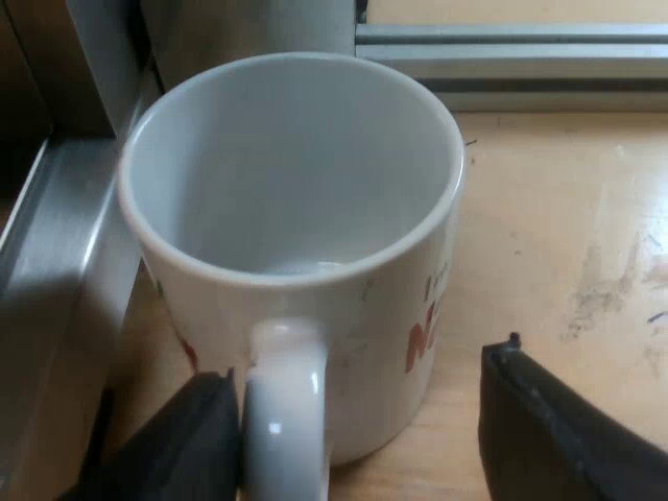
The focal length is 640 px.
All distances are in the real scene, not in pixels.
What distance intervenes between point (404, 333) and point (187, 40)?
15.2cm

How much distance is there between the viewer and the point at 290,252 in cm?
23.3

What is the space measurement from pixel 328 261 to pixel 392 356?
3.02 inches

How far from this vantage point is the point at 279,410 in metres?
0.121

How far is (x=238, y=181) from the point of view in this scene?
198mm

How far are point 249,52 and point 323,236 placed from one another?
8.1 cm

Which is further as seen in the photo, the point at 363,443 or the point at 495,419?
the point at 363,443

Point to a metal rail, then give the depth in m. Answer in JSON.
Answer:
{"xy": [501, 58], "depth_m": 0.291}

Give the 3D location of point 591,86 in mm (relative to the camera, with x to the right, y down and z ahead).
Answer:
(117, -83, 305)

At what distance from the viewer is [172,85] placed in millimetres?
259

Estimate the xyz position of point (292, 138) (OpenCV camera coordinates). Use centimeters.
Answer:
(-1.5, -3.7, 19.3)

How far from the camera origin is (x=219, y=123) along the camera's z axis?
18.0 cm

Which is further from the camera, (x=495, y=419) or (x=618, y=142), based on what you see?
(x=618, y=142)

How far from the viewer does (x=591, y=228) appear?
10.50 inches

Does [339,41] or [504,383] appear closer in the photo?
[504,383]

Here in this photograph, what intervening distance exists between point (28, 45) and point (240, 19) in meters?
0.075

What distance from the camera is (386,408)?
187 mm

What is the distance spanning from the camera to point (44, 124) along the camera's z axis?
0.218m
